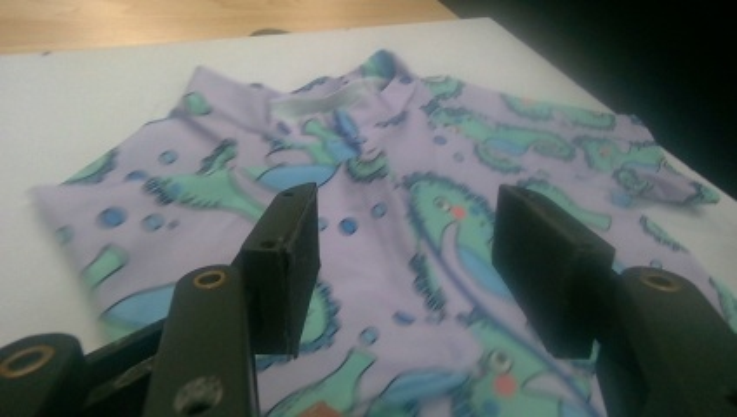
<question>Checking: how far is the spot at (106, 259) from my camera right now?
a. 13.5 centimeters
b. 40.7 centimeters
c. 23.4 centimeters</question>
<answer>a</answer>
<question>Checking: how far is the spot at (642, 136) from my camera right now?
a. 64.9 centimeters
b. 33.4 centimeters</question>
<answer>b</answer>
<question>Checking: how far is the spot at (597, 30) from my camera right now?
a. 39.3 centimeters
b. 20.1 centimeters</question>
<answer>a</answer>
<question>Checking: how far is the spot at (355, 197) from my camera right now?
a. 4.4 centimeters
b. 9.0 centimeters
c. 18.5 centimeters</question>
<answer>c</answer>
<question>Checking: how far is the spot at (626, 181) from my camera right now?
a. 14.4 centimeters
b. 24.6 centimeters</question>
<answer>b</answer>
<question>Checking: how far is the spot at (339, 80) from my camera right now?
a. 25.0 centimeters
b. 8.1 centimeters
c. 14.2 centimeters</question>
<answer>a</answer>
